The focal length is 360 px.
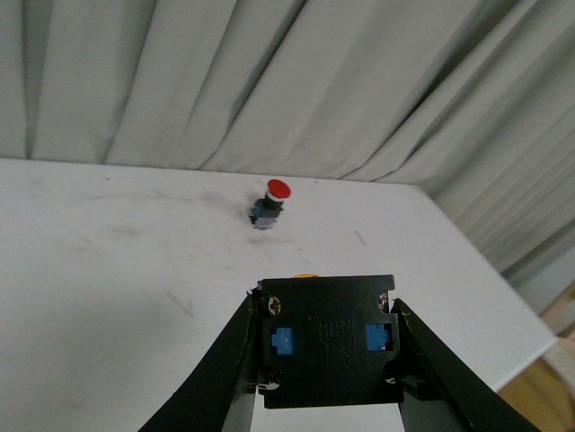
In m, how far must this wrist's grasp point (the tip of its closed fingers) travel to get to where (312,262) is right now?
0.47

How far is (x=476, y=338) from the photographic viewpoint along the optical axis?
0.62 metres

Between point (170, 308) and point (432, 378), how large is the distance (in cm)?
36.8

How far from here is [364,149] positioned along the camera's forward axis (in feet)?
2.37

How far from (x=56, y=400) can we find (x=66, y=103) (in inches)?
11.88

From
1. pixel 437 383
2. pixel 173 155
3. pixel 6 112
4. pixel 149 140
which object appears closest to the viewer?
pixel 437 383

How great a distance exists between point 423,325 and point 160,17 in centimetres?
38.7

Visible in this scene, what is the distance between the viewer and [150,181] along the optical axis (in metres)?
0.52

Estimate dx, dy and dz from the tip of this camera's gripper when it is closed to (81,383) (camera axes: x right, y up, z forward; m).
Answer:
(-0.187, -0.118, 0.203)

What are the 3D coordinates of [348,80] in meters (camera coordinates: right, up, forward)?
(0.094, 0.220, 0.559)

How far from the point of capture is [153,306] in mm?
388

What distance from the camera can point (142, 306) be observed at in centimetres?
38.2

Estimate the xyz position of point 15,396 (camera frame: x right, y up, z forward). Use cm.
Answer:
(-21.3, -13.7, 27.8)

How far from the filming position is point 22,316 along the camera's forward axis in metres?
0.32

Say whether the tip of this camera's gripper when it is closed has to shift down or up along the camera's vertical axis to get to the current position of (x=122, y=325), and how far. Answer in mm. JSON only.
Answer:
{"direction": "down", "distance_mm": 83}

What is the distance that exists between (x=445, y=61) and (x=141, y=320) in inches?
24.72

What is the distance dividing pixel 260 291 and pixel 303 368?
0.02 m

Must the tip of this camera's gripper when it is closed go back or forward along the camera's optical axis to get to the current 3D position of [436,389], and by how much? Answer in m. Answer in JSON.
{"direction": "back", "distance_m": 0.033}

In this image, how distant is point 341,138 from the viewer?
66.6 centimetres

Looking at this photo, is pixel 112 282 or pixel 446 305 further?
pixel 446 305

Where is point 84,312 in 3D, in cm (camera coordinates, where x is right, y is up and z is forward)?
(-20.0, -9.0, 34.8)

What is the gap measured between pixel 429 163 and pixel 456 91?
0.21 m

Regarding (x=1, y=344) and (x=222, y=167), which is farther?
(x=222, y=167)

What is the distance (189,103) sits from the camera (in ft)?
1.46

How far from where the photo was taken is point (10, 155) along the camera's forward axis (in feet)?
1.40

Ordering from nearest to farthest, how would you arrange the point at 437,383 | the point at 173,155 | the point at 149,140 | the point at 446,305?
the point at 437,383
the point at 149,140
the point at 173,155
the point at 446,305

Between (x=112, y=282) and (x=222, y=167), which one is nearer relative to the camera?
(x=112, y=282)
